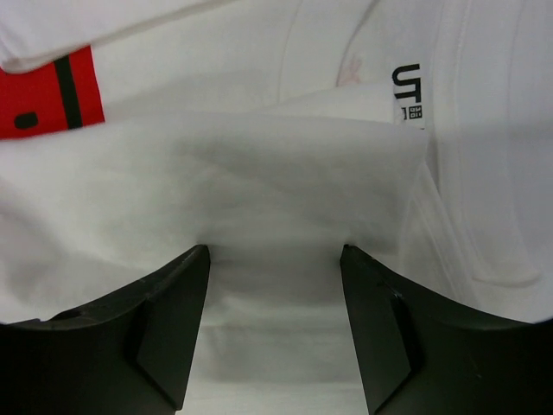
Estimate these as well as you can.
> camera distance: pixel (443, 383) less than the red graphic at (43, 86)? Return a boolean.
true
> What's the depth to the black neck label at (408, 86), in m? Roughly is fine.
0.13 metres.
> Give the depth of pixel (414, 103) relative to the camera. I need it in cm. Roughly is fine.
14 centimetres.
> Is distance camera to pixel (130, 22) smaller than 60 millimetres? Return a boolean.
false
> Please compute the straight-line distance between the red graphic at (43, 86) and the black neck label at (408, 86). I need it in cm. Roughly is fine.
Around 15 centimetres.
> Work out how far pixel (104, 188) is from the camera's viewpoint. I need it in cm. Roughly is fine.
Pixel (104, 188) sits about 14 centimetres away.
